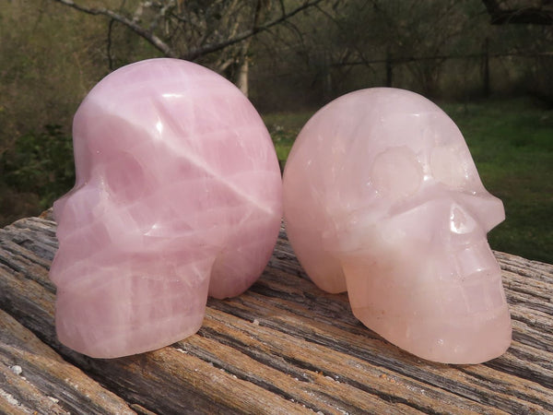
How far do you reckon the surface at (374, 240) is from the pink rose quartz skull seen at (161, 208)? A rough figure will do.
10 cm
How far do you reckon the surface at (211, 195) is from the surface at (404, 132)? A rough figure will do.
9 cm
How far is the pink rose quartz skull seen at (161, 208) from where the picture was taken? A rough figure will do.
35 cm
